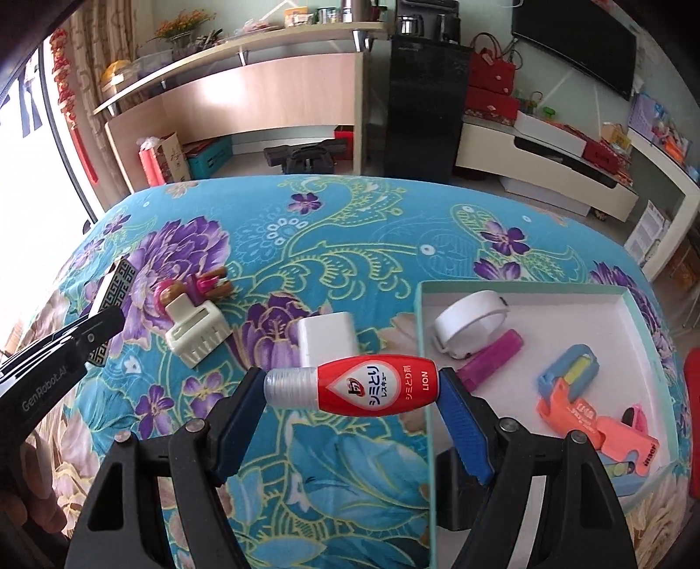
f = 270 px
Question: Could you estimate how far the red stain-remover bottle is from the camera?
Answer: It's about 10.5 cm away.

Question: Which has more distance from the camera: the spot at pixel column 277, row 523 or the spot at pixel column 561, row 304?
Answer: It would be the spot at pixel column 561, row 304.

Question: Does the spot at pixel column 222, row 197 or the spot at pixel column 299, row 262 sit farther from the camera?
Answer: The more distant is the spot at pixel column 222, row 197.

